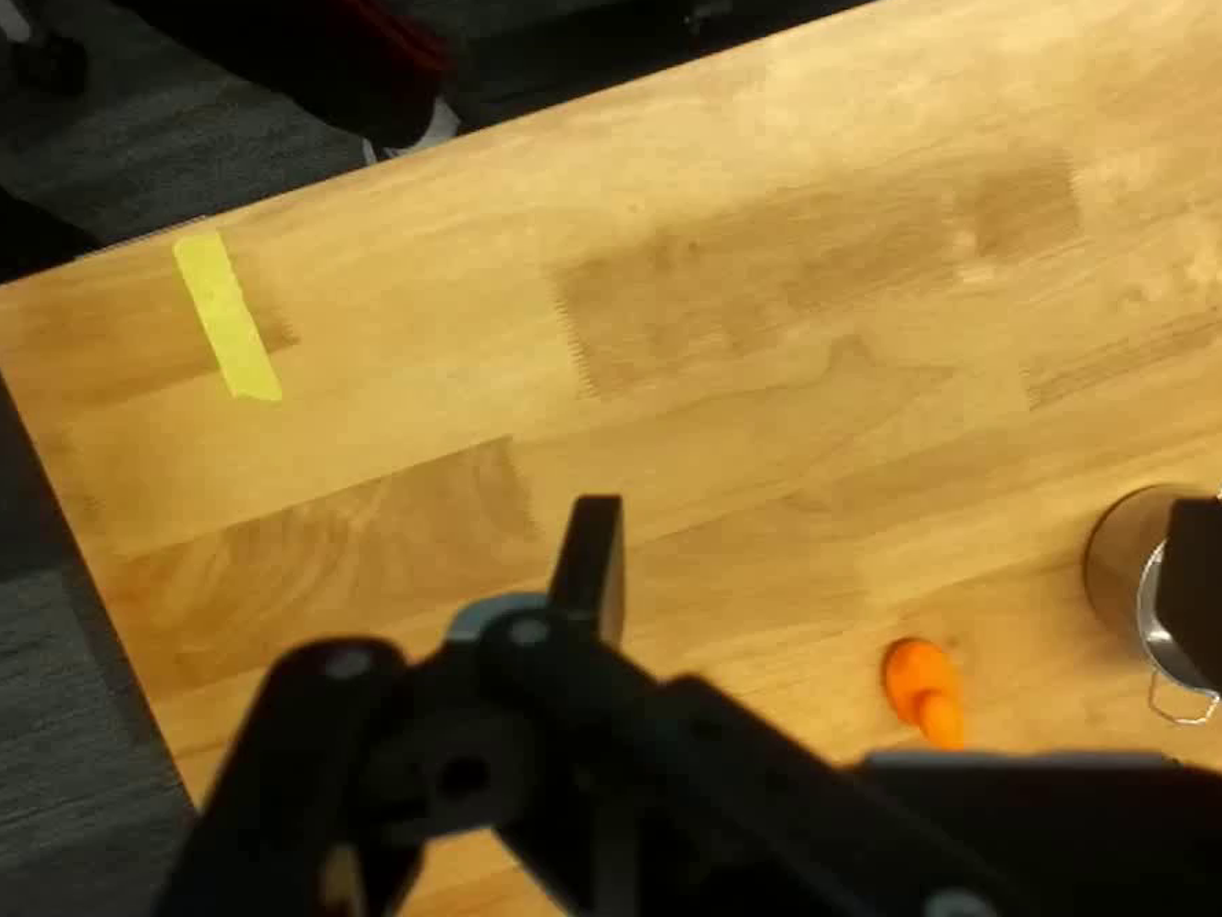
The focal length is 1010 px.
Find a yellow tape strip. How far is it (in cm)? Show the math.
Position in the image: (228, 319)
Edges: (191, 233), (258, 401)
Size in pixels = sqrt((258 - 191)^2 + (401 - 233)^2) = 181 px
Actual size ≈ 8.9 cm
Depth = focal length * actual size / size in pixels = 1010 * 8.9 / 181 = 49.7 cm
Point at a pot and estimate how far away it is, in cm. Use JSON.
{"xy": [1120, 561], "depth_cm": 50.9}
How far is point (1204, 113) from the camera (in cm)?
51.8
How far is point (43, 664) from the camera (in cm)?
133.3
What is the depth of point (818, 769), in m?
0.087
